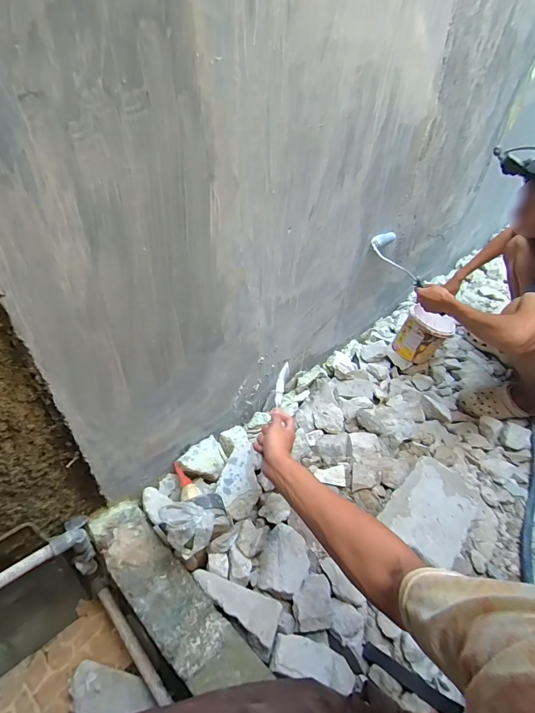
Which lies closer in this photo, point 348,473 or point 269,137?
point 269,137

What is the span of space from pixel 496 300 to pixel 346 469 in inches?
53.48

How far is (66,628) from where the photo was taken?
0.746 metres

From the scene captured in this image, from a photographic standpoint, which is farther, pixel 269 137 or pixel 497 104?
pixel 497 104

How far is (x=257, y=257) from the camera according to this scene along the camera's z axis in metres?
0.717

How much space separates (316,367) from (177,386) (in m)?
0.581

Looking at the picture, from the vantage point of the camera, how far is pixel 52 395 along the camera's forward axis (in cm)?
52.4

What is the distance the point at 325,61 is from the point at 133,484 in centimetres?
91.4

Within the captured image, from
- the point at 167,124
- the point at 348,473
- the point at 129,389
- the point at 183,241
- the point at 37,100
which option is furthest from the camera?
the point at 348,473

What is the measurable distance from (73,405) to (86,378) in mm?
51

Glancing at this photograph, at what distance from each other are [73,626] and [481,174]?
7.256 feet

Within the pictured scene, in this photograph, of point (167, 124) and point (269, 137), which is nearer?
point (167, 124)

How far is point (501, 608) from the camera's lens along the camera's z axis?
0.884 feet

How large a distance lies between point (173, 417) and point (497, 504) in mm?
833

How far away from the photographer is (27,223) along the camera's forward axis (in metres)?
0.396

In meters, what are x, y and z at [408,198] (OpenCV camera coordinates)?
(0.465, -0.522, 1.133)

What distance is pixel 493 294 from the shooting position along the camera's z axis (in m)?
1.803

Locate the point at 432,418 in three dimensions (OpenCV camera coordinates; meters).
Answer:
(0.540, 0.204, 1.122)

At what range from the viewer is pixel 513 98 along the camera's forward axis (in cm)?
141.6

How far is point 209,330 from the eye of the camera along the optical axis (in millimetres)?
718

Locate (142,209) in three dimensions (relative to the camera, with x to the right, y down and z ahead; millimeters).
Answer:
(-178, -210, 489)

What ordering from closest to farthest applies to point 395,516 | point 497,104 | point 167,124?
point 167,124 → point 395,516 → point 497,104

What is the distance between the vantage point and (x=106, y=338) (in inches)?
21.44
